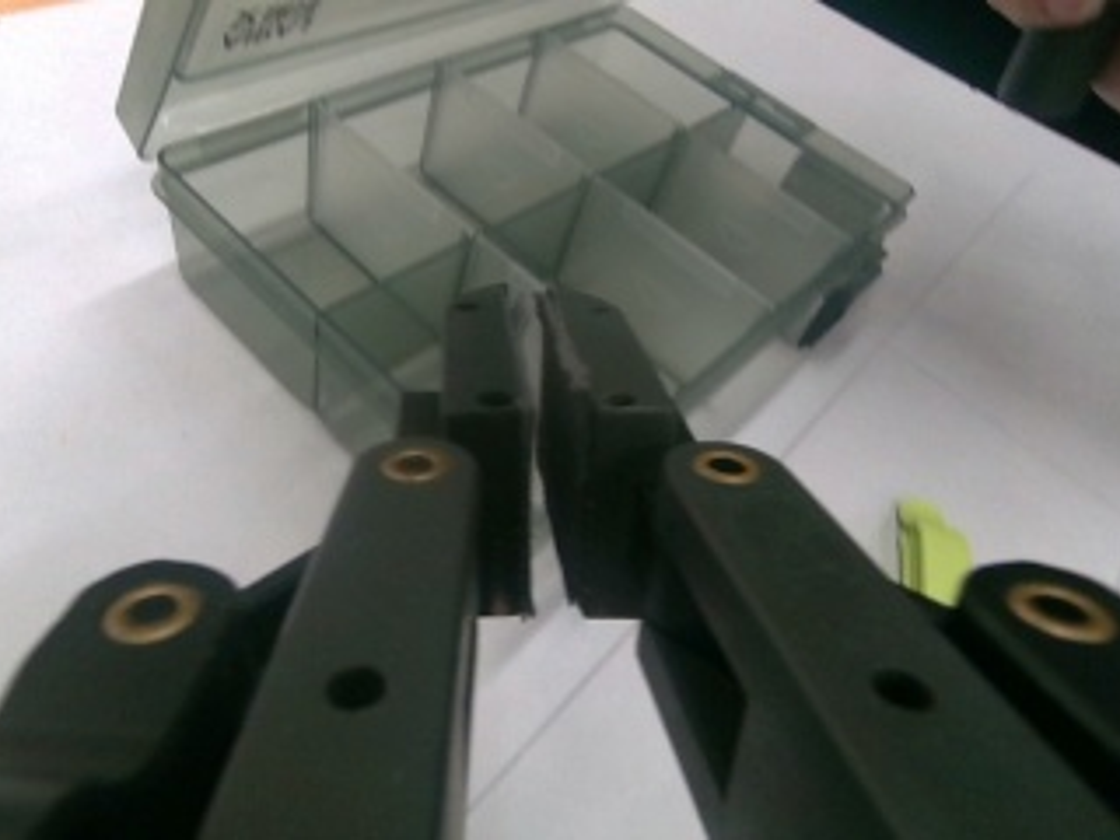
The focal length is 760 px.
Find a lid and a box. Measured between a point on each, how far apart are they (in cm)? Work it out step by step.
Lid: at (236, 61), depth ≈ 19.0 cm
Box: at (418, 152), depth ≈ 25.9 cm
Difference across the image ≈ 4.1 cm
Depth difference = 25.9 - 19.0 = 6.9 cm
Total distance = √(difference across the image² + depth difference²) = √(4.1² + 6.9²) = 8.0 cm
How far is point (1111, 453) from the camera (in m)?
0.253
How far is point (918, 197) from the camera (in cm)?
33.2
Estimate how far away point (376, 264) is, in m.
0.223
